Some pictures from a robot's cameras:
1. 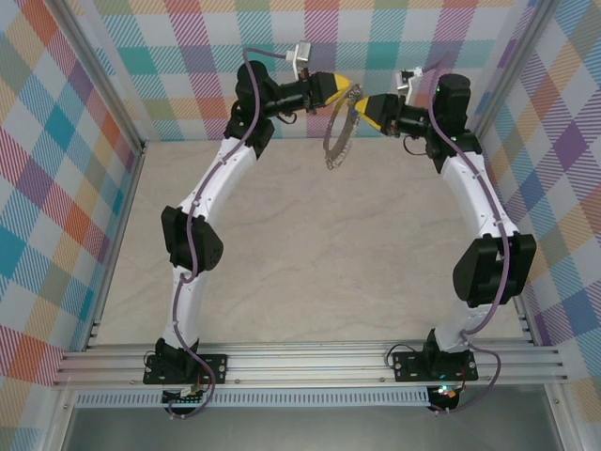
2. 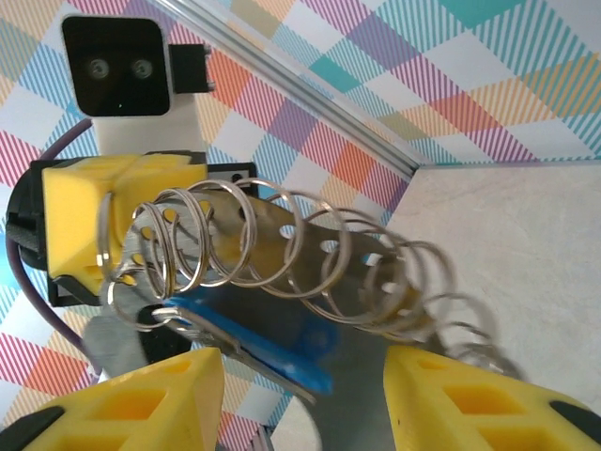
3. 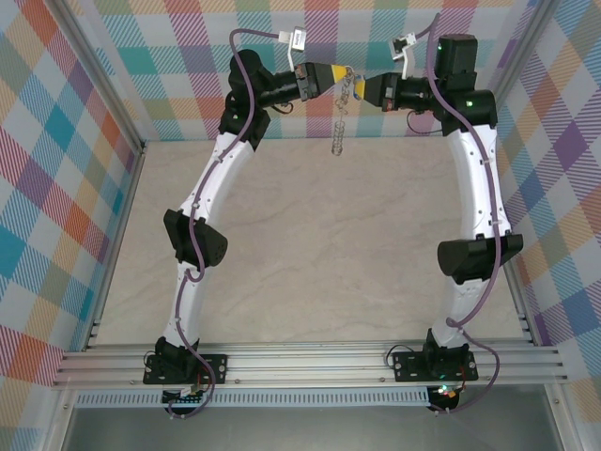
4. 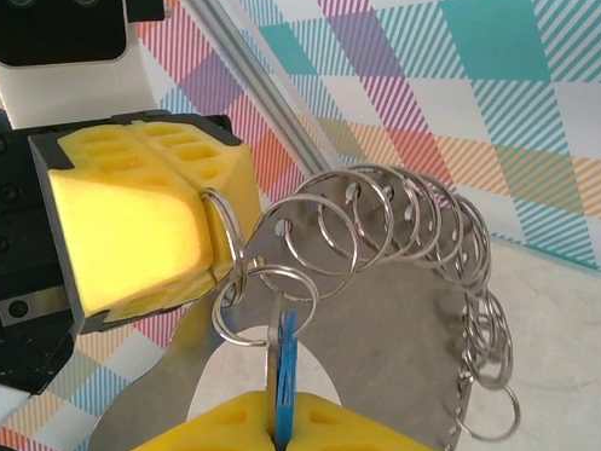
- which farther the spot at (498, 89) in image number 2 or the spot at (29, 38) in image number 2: The spot at (29, 38) in image number 2.
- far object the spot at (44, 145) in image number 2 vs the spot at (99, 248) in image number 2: The spot at (44, 145) in image number 2.
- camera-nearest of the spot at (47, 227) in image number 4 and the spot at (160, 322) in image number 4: The spot at (47, 227) in image number 4.
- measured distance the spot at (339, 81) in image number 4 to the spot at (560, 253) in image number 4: 37 centimeters.
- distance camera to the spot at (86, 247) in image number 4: 10 centimeters.
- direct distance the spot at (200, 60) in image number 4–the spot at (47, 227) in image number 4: 69 centimeters.
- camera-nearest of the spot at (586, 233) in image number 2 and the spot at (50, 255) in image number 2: The spot at (50, 255) in image number 2.
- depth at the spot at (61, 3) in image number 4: 14 centimeters.
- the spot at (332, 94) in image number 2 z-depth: 78 centimeters.
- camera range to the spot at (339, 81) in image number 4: 68 centimeters.
